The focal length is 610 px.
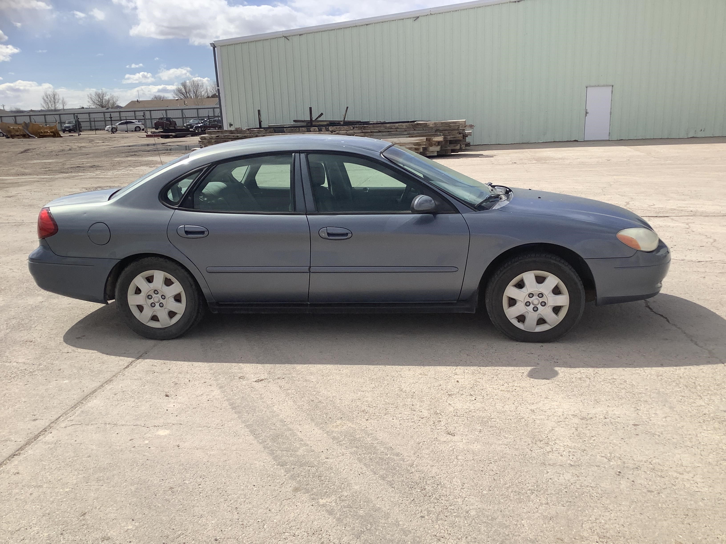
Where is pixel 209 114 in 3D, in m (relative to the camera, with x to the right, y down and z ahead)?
(-19.93, -20.45, 79.88)

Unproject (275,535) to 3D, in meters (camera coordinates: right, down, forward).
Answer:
(-0.35, 1.06, 2.47)

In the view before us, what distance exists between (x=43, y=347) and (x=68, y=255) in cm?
72

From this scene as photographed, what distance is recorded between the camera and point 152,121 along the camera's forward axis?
78312mm

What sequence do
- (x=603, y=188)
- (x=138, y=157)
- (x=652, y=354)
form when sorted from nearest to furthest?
(x=652, y=354) → (x=603, y=188) → (x=138, y=157)

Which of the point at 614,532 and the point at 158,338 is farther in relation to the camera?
the point at 158,338

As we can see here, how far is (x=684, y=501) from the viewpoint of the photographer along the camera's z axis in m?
2.58

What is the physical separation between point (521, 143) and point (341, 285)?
81.0ft

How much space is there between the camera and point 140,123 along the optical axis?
228 feet

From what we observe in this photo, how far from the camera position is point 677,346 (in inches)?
169

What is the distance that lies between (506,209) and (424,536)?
8.54 ft

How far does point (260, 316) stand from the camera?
17.0ft

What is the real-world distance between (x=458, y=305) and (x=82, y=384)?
8.47ft

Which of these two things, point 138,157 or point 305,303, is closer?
point 305,303

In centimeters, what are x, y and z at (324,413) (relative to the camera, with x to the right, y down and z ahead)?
(-21, 80, 346)

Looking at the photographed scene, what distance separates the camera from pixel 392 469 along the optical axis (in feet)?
9.49

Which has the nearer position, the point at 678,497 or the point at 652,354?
the point at 678,497

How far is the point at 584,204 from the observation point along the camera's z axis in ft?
15.5

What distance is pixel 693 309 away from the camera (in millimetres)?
5004

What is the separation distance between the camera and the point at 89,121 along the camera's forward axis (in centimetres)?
7981

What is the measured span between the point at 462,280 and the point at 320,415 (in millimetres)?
1518

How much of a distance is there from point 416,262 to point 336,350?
85cm

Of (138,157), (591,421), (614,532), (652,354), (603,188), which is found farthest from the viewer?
(138,157)
